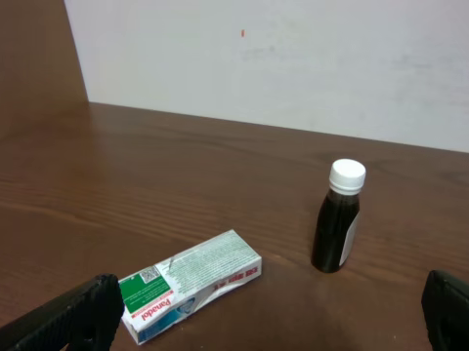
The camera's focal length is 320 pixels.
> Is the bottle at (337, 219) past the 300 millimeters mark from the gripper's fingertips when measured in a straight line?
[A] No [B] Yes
A
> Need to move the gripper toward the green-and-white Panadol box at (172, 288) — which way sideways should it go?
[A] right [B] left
B
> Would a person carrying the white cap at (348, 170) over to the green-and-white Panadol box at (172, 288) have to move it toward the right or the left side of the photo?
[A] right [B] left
B
